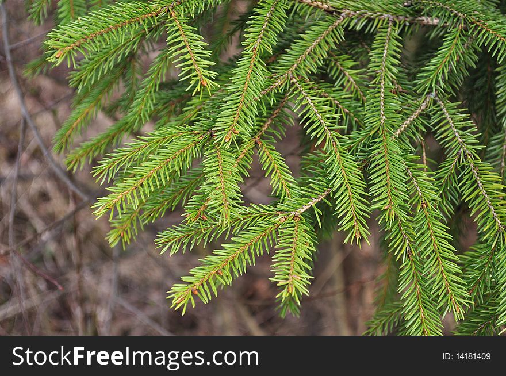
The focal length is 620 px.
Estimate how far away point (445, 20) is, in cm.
63.9
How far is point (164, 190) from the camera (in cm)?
63.2
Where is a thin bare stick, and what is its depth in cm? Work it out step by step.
Location: (15, 184)
Edges: (8, 245), (22, 119)
Span in pixels = sqrt((22 - 8)**2 + (245 - 119)**2) = 127 px
Actual span ~ 18.0 cm
Distance = focal length * actual span / span in pixels = 620 * 18.0 / 127 = 87.9 cm
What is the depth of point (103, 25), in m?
0.585
